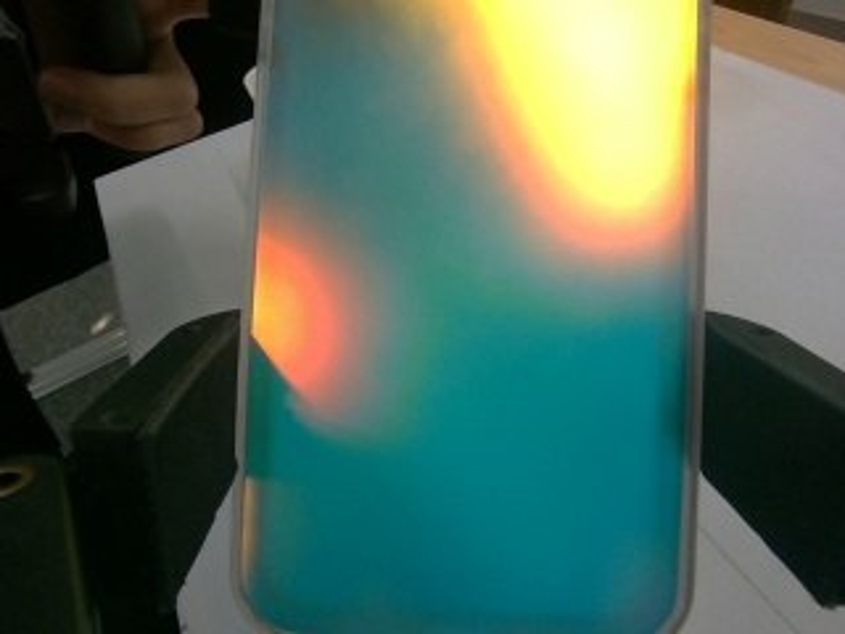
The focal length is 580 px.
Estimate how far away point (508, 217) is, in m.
0.082
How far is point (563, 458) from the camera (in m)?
0.081
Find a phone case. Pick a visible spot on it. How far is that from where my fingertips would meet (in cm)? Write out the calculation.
Where the fingertips would meet: at (456, 350), depth ≈ 11.2 cm
Phone case: at (468, 426), depth ≈ 8.1 cm
Ahead = object depth − fingertip depth = 8.1 − 11.2 = -3.1 cm
Right of the fingertips ≈ -0.1 cm
Down from the fingertips ≈ 0.9 cm
Distance = √(ahead² + right² + down²) = √((-3.1)² + (-0.1)² + 0.9²) = 3.2 cm
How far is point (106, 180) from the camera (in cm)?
50.2
